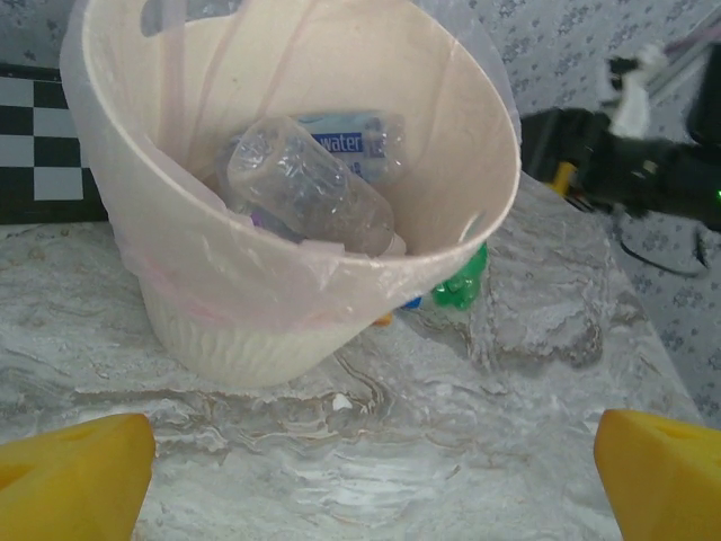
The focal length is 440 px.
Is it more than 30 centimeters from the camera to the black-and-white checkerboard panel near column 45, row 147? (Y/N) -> Y
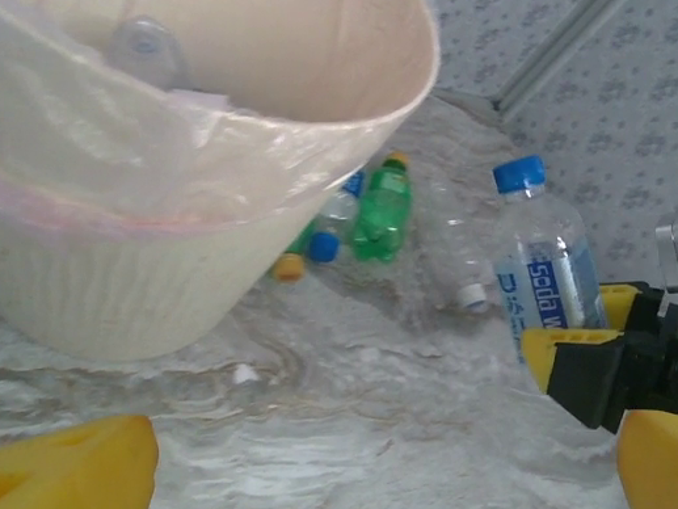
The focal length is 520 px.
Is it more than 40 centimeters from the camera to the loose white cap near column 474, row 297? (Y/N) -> Y
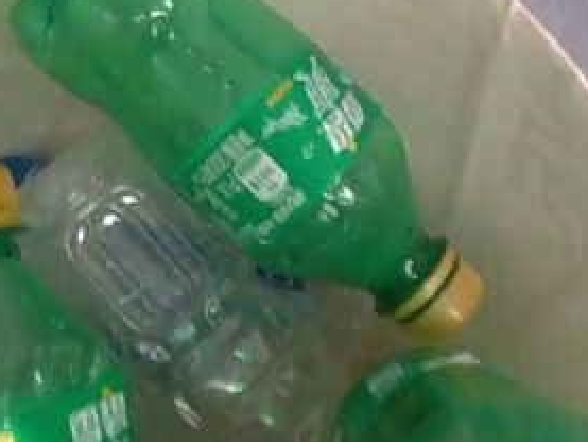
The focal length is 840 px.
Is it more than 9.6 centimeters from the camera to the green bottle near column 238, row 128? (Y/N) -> Y
